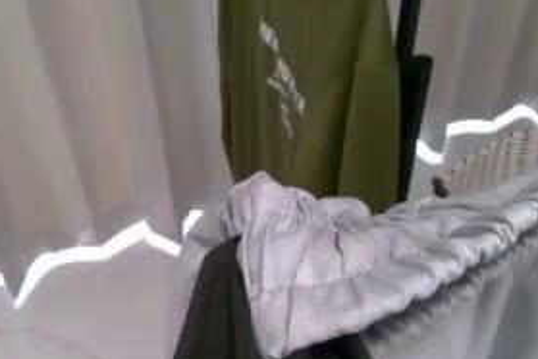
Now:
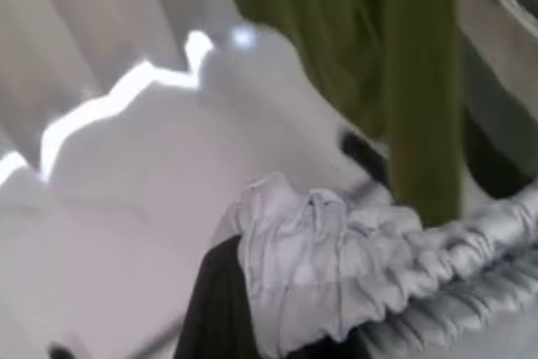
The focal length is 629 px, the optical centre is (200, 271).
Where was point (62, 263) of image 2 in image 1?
out of view
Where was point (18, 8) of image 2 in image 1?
[40, 152]
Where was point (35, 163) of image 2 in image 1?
[15, 287]
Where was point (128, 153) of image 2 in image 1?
[103, 302]
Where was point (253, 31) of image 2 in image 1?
hidden
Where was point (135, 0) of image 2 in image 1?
[148, 171]
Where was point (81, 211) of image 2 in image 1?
[43, 346]
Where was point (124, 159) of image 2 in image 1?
[98, 307]
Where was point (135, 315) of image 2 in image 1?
out of view
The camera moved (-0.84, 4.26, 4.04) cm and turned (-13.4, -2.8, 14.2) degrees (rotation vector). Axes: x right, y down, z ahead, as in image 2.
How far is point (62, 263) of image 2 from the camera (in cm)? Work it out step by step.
Match in image 1: out of view, so can't triangulate
Estimated depth ~ 133.0 cm
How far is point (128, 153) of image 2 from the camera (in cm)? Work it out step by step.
Match in image 1: (103, 302)
Lens distortion: small
With the camera's turn undone = (103, 302) rotated by (13.4, 2.8, -14.2) degrees = (125, 175)
Shift in y = 175 - 153 = 22 px
Pixels from centre = 175 - 271 = -96 px
Depth = (focal length * move down - pixels from centre * move ahead) / shift = (629 * 4.26 - (-96) * 4.04) / 22 = (2679.54 - (-387.84)) / 22 = 3067.38 / 22 = 139.4 cm
